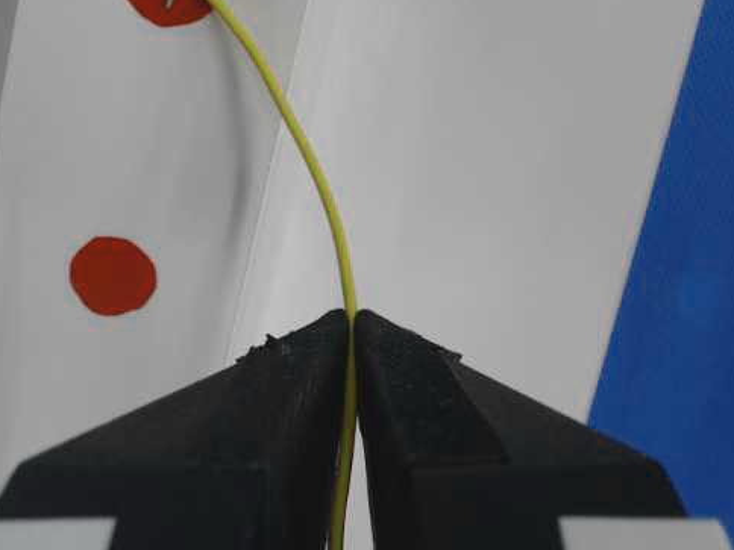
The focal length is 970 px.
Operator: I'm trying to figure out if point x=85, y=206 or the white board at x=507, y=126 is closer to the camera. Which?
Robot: point x=85, y=206
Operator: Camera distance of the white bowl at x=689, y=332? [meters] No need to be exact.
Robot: can't see any white bowl
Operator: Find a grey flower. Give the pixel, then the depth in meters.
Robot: grey flower not visible
